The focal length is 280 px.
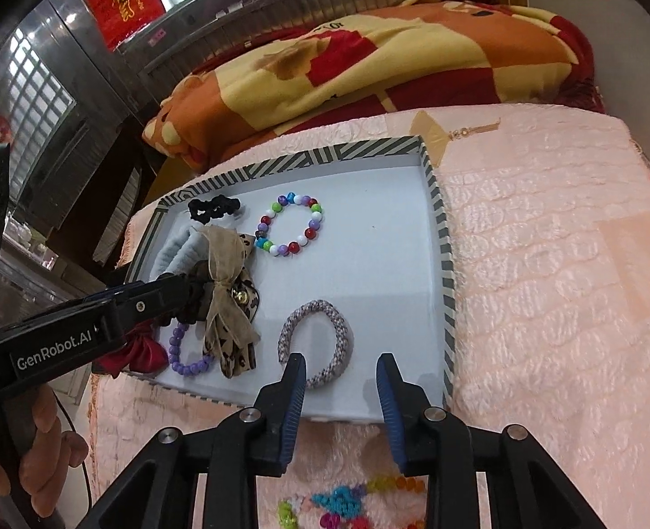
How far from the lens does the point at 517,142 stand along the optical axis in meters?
0.223

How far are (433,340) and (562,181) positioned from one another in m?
0.217

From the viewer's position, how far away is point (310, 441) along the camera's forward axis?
0.524ft

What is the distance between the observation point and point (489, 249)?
18.8cm

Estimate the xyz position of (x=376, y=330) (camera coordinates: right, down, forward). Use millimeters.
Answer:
(36, 45, 184)

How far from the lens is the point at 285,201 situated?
270 millimetres

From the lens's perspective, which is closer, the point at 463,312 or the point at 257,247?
the point at 463,312

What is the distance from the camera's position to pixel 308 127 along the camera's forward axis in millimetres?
301

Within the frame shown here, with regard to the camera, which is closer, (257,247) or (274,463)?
(274,463)

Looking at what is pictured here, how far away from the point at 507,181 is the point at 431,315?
0.157 meters

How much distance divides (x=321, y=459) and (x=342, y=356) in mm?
74

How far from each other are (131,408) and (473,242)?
376 mm

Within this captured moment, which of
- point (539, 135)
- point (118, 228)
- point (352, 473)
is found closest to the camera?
point (352, 473)

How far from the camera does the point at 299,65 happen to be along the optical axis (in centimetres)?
26.0

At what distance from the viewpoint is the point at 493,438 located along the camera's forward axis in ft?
0.202

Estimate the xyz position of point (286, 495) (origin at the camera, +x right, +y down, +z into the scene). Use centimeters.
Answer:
(-2.9, 16.0, 14.3)

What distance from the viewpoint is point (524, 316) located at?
0.510 feet

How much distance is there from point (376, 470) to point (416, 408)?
0.103 meters

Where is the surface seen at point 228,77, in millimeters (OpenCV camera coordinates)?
(-126, -246, 285)

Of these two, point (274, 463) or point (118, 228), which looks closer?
point (274, 463)

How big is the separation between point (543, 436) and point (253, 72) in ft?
1.467

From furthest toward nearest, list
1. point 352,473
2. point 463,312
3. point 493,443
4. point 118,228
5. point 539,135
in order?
point 118,228, point 539,135, point 463,312, point 352,473, point 493,443

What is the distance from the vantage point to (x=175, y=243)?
245mm
